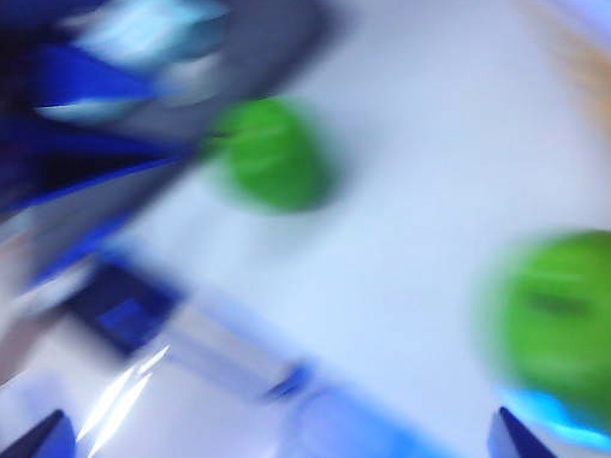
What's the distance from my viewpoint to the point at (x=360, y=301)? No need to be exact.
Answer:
33 cm
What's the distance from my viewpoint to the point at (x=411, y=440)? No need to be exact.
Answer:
27 cm
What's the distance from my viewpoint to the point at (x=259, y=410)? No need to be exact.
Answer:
33 cm
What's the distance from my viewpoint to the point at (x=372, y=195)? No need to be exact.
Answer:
37 cm
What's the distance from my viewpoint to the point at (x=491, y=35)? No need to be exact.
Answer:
37 cm
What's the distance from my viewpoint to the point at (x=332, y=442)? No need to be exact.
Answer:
30 cm
